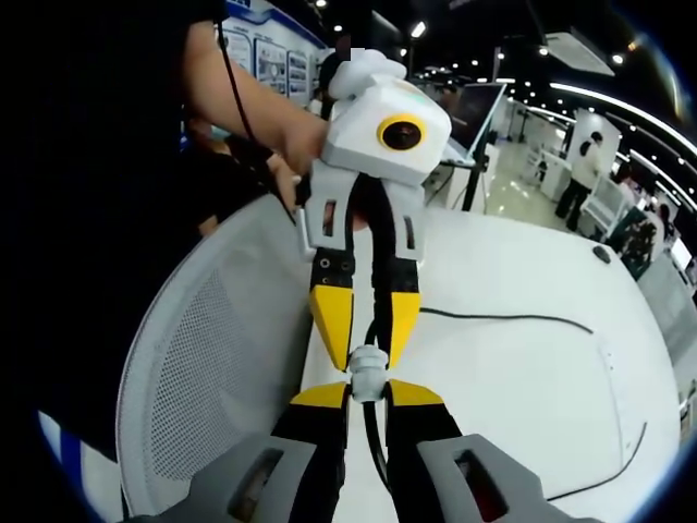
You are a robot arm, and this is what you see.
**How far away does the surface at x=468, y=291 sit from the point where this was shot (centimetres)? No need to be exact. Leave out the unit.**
38

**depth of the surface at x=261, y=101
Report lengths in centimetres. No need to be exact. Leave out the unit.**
18

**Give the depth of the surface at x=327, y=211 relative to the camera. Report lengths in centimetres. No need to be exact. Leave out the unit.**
14

